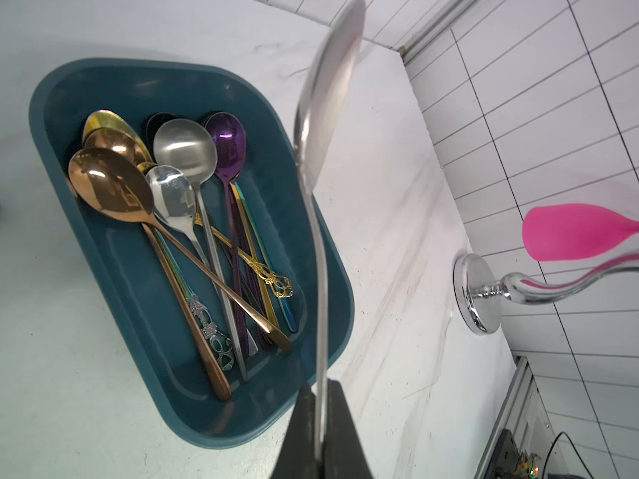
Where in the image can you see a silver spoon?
(328, 103)

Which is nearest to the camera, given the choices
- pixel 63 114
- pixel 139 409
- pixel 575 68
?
pixel 63 114

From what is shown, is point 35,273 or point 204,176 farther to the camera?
point 204,176

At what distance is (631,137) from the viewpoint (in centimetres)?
43.9

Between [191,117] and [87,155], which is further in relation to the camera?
[191,117]

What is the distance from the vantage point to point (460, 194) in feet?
2.08

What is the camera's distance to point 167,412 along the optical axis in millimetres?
141

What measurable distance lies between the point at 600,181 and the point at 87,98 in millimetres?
708

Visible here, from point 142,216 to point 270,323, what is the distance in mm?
132

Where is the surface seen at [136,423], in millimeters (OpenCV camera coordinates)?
(-128, 120, 185)

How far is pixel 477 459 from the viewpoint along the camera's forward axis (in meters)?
0.42

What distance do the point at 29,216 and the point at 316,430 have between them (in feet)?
0.76

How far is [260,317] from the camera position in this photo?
24.0 centimetres

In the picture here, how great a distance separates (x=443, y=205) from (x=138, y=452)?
0.59m

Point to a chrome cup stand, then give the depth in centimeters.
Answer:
(475, 298), 50.7 centimeters

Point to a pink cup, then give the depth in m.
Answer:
(566,234), 0.389 m

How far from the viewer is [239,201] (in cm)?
26.6

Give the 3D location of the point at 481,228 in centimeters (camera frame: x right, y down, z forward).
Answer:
(37.1, -2.4, 62.4)

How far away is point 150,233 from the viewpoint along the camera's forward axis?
21.2 cm

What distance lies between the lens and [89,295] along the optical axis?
186 mm
